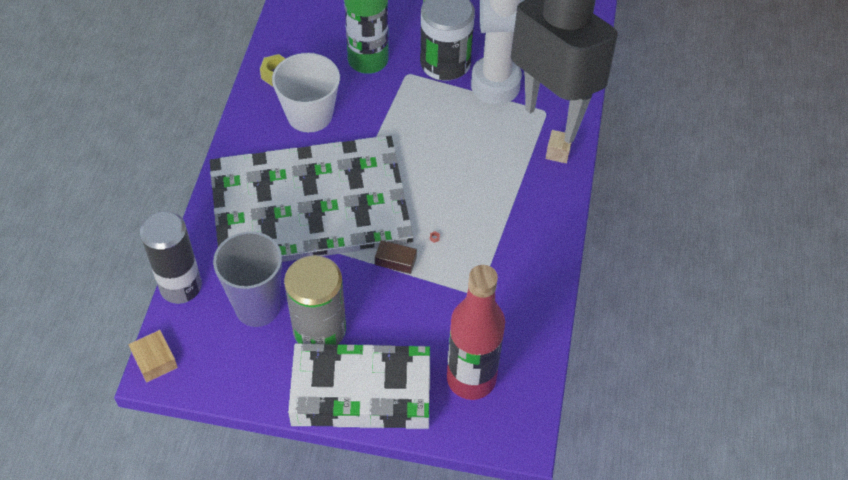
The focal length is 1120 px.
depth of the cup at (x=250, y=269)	138 centimeters
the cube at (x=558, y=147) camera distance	151 centimeters
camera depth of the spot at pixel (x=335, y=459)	225 centimeters
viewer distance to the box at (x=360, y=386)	130 centimeters
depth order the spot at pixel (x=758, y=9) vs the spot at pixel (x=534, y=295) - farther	The spot at pixel (x=758, y=9)
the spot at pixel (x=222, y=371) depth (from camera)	135 centimeters
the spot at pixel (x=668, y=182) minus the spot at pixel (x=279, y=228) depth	120 centimeters
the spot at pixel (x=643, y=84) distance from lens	282 centimeters
